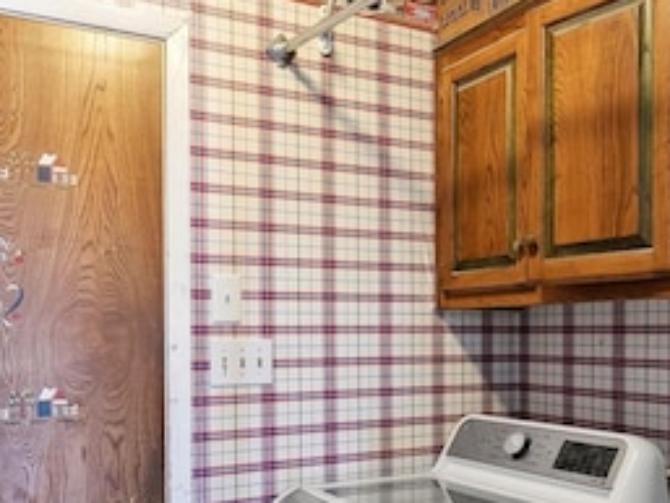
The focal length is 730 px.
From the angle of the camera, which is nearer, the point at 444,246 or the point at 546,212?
the point at 546,212

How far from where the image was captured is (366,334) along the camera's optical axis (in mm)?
1990

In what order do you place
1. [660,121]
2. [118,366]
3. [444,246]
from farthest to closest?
[444,246] > [118,366] > [660,121]

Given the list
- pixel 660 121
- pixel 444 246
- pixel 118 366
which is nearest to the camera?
pixel 660 121

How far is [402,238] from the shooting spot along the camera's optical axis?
2.07 m

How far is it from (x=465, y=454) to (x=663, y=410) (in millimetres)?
512

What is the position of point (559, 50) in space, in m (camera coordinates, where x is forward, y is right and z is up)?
(1.67, 0.50, 0.43)

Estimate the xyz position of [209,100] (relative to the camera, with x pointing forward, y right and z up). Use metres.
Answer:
(1.84, -0.30, 0.36)

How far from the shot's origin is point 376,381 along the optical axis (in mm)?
1992

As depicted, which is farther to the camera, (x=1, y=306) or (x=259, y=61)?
(x=259, y=61)

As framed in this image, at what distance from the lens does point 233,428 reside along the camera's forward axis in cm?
178

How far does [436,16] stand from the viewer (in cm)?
218

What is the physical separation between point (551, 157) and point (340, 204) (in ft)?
1.89

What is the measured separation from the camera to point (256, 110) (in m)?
1.90

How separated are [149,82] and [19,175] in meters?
0.37

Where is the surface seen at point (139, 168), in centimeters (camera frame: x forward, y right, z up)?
(173, -45, 18)

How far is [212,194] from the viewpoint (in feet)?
5.95

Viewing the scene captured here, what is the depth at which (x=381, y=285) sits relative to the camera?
203 cm

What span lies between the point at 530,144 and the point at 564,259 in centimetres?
30

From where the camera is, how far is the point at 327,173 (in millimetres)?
1979

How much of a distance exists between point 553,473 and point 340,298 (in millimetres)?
710

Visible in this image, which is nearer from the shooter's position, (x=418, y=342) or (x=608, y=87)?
(x=608, y=87)

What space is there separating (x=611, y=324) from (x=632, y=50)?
0.78m
